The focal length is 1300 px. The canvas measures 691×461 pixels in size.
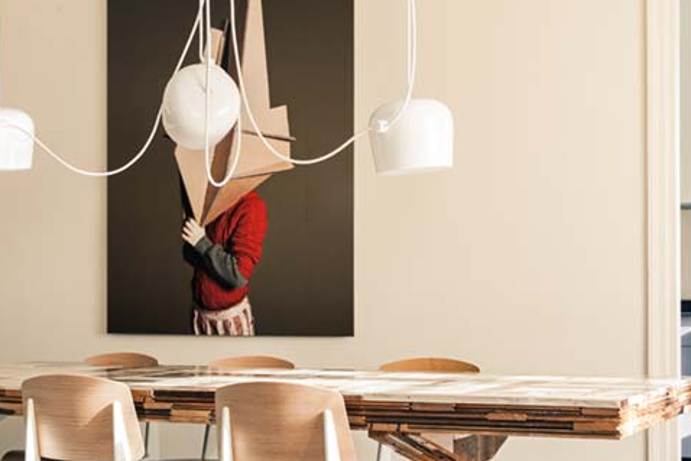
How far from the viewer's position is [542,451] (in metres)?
5.40

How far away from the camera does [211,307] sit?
602 cm

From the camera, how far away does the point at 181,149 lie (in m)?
6.10

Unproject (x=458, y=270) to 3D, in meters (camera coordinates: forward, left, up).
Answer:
(5.55, -0.48, -0.17)

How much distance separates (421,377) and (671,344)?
1371 mm

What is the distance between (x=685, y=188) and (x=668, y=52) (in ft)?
7.81

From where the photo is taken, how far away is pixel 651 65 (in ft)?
17.1

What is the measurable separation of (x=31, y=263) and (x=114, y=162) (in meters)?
0.73

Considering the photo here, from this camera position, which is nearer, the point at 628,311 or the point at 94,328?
the point at 628,311

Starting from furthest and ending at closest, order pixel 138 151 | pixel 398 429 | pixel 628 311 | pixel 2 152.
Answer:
pixel 138 151 → pixel 628 311 → pixel 2 152 → pixel 398 429

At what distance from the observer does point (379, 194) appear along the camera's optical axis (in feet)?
18.7

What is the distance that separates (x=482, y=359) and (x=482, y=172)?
0.78 meters

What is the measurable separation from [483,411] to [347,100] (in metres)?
2.63

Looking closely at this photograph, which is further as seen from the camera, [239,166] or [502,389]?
[239,166]

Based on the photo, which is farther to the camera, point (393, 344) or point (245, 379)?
point (393, 344)

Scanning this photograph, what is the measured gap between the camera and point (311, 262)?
582cm

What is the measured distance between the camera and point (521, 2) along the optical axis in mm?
5478

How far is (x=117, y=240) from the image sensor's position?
6243 millimetres

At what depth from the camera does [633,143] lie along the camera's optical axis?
17.3 feet

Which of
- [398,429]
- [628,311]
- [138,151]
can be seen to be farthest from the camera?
[138,151]

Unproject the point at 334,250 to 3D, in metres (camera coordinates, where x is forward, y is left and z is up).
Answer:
(5.77, 0.05, -0.09)

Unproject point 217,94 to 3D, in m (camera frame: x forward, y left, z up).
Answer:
(4.04, 0.40, 0.42)

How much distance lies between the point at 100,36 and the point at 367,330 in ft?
6.62
